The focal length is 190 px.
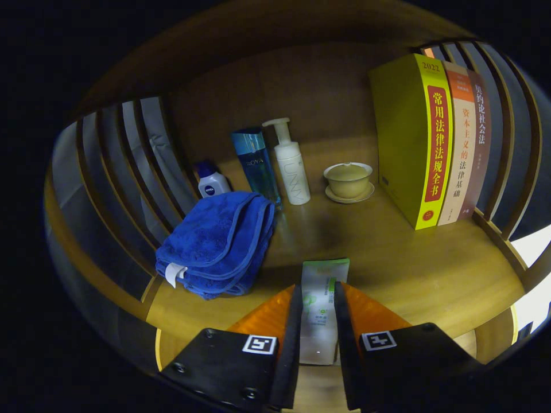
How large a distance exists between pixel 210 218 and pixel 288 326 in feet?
0.62

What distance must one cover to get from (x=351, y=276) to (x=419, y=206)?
0.432ft

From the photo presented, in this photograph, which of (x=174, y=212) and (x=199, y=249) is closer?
(x=199, y=249)

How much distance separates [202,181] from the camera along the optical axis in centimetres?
34.7

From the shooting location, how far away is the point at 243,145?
27.2 cm

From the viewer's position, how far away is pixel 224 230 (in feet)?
0.71

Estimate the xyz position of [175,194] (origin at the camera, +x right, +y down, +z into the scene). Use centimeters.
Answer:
(-19.9, -2.9, 33.2)

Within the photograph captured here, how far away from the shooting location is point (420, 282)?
0.14 metres

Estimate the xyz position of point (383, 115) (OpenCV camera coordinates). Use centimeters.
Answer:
(15.8, -16.9, 22.6)

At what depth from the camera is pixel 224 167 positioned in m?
0.37

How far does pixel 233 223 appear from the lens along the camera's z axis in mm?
219

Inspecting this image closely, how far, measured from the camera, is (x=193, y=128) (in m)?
0.32

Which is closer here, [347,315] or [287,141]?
[347,315]

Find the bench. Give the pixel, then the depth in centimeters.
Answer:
(431, 269), 14.3 centimeters

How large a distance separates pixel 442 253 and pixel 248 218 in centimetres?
24.9

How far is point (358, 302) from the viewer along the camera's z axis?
92mm

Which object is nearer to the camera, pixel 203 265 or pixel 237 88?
pixel 203 265

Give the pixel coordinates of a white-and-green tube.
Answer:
[320, 298]

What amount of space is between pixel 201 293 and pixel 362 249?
0.21m
